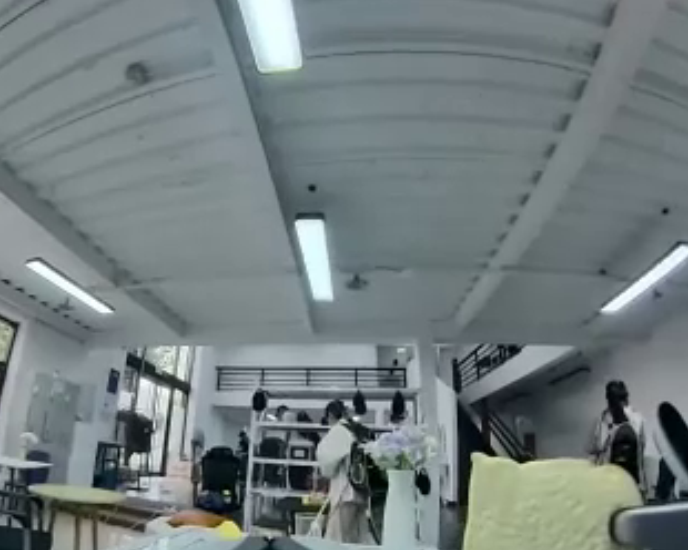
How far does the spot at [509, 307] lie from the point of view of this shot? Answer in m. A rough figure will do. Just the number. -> 4.20
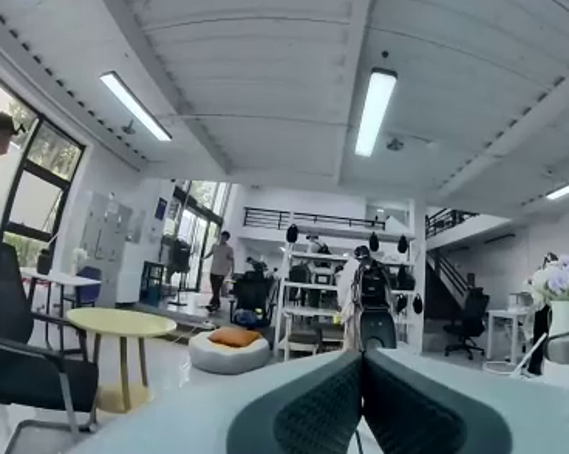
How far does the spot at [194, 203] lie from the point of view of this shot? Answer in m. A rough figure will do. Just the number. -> 5.26
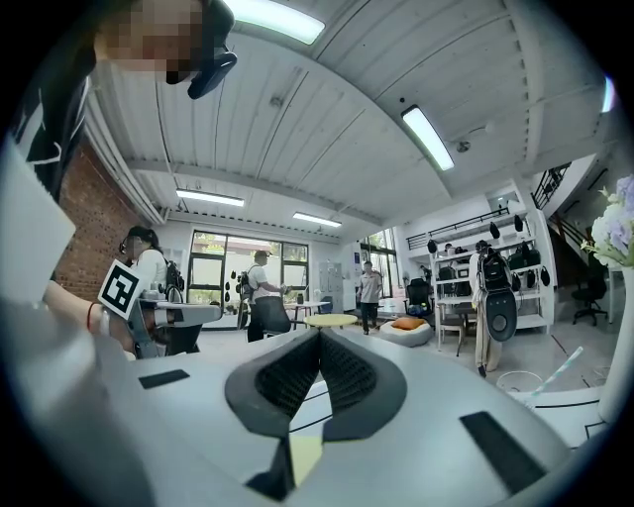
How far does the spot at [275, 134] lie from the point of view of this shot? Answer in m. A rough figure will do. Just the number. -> 1.55
